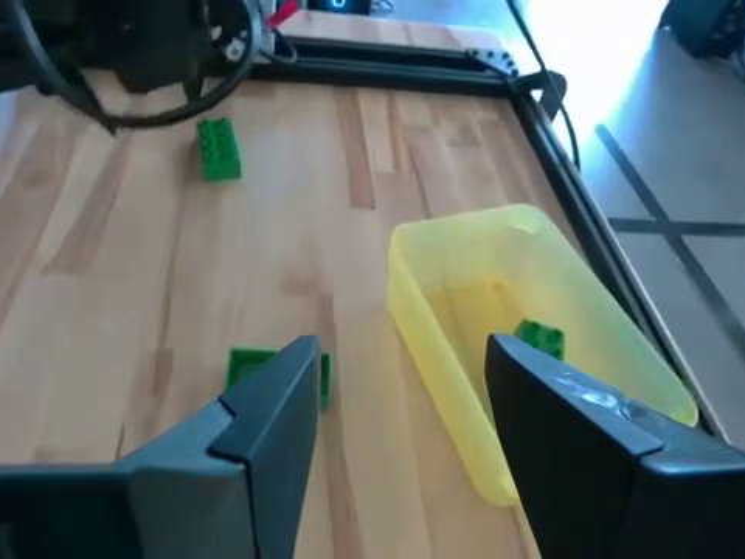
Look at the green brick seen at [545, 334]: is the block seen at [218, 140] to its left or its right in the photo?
left
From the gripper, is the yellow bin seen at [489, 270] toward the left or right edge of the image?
right
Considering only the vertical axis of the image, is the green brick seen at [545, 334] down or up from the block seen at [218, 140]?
down
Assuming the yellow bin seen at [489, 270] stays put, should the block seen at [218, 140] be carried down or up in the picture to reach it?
down
